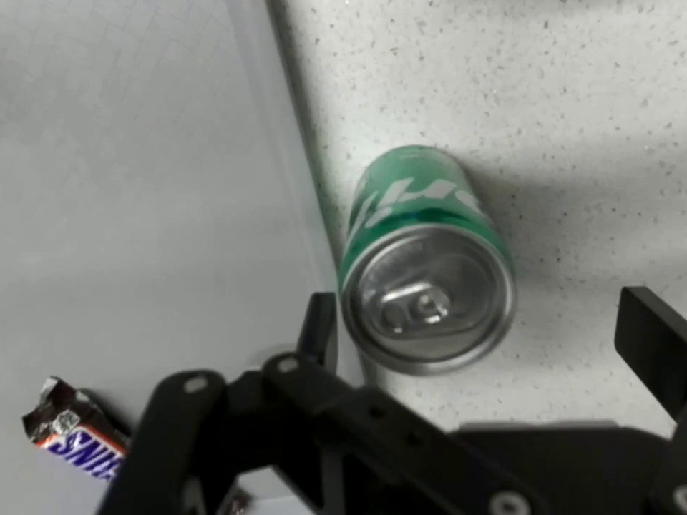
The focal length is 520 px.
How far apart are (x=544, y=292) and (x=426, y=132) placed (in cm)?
10.2

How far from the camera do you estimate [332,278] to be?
0.266 m

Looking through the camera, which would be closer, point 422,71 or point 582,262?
point 422,71

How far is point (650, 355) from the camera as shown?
0.445 ft

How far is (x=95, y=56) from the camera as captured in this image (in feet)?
0.763

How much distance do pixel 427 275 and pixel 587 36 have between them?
0.140m

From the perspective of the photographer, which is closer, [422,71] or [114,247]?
[422,71]

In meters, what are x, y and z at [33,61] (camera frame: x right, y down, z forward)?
(-0.133, -0.085, 0.236)

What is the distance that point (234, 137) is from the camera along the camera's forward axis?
0.241 meters

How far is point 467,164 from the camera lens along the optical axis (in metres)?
0.240

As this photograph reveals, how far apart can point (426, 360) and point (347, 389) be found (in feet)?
0.210

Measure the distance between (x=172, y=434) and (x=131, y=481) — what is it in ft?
0.037

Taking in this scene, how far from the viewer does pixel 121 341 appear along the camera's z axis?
0.954 ft

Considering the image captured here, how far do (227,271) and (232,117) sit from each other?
0.077 metres

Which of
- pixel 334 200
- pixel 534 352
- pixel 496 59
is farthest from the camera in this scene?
pixel 534 352

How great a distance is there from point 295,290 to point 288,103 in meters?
0.093

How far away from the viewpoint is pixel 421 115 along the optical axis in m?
0.233

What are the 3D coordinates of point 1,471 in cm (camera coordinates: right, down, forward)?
(-20.9, 13.2, 33.7)

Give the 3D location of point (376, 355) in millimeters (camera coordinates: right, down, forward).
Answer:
(10, 30, 163)

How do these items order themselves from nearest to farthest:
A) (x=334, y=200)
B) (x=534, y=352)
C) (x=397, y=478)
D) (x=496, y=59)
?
(x=397, y=478), (x=496, y=59), (x=334, y=200), (x=534, y=352)

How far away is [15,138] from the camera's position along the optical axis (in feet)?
0.824

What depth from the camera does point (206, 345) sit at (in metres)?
0.288
